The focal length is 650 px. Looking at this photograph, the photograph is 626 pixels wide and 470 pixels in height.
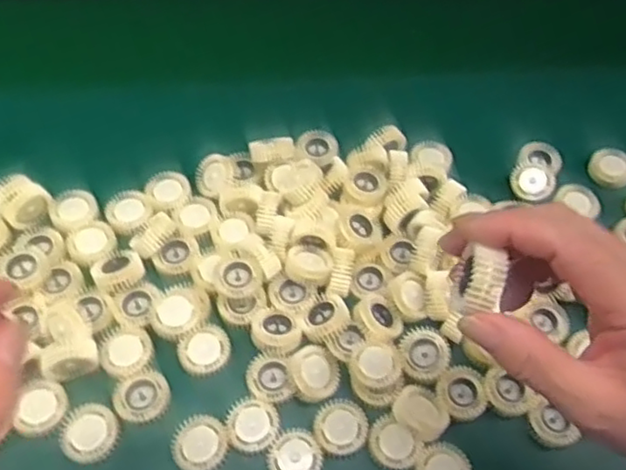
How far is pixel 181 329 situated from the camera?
39.9 centimetres

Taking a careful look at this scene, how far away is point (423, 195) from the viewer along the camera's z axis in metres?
0.461

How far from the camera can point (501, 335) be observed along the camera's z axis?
25.8cm

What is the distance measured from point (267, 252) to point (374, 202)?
0.300ft

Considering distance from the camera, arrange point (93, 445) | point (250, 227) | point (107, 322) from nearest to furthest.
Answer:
1. point (93, 445)
2. point (107, 322)
3. point (250, 227)

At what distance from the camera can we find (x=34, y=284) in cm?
41.2

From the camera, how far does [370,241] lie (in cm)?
45.1

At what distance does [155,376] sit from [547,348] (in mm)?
233

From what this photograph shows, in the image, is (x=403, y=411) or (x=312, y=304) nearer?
(x=403, y=411)

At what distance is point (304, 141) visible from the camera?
0.495 meters

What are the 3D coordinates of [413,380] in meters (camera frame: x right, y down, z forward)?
(0.061, 0.088, 0.399)

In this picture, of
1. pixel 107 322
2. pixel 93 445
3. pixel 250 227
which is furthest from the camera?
pixel 250 227

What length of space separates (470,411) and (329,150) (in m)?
0.217

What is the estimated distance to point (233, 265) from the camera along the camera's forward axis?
1.392ft

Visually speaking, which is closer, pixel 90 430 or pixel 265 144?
pixel 90 430

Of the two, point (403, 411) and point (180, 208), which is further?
point (180, 208)

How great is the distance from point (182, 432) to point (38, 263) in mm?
143

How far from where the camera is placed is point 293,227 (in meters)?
0.440

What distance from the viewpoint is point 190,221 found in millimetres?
454

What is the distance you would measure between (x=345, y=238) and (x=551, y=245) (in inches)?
7.83

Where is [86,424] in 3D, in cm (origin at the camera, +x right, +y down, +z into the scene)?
(-12.6, 10.5, 37.2)

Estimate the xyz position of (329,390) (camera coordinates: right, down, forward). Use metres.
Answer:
(0.010, 0.092, 0.392)

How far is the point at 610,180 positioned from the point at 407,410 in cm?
24.9
